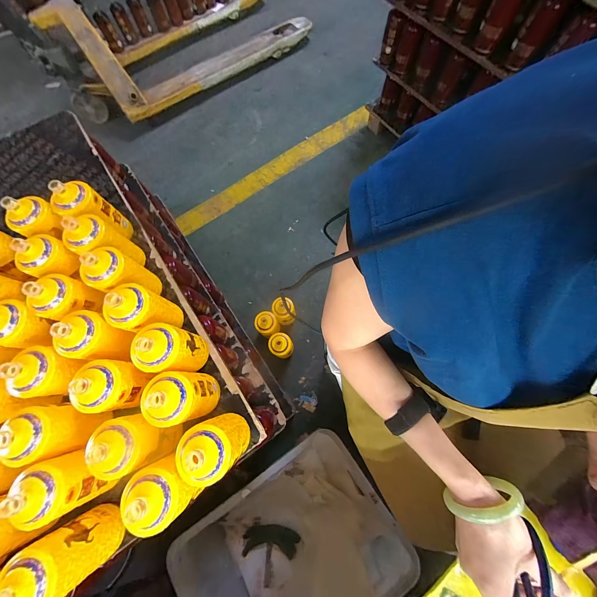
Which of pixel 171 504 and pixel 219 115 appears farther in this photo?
pixel 219 115

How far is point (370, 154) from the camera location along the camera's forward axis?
1447 mm

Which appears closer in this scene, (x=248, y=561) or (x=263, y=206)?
(x=248, y=561)

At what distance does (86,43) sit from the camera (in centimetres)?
126.5

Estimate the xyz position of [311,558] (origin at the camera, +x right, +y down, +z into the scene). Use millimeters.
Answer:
(41, 813, 789)

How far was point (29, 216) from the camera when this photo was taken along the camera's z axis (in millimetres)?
542

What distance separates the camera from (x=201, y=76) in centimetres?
154.6

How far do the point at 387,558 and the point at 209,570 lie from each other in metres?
0.551

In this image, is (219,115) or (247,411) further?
(219,115)

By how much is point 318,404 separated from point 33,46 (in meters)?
2.303

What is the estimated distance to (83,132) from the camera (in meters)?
0.830

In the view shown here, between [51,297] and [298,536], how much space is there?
3.289 feet

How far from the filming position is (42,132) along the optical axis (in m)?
0.813

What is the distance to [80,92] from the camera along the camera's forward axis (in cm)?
143.0

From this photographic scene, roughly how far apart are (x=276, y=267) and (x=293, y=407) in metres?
0.649

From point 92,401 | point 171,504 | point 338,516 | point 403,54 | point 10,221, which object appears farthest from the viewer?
point 403,54

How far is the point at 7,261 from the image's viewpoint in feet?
1.851

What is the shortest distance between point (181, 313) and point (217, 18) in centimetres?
240.5

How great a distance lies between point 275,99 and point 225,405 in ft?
6.074

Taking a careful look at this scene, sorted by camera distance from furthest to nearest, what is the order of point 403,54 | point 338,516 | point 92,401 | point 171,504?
point 403,54 > point 338,516 > point 92,401 > point 171,504

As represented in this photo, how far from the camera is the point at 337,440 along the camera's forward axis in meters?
0.756

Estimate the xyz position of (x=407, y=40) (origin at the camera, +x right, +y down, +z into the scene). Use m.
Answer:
(0.471, -1.115, 1.090)

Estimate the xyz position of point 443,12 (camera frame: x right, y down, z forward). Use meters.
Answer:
(0.559, -1.103, 0.974)
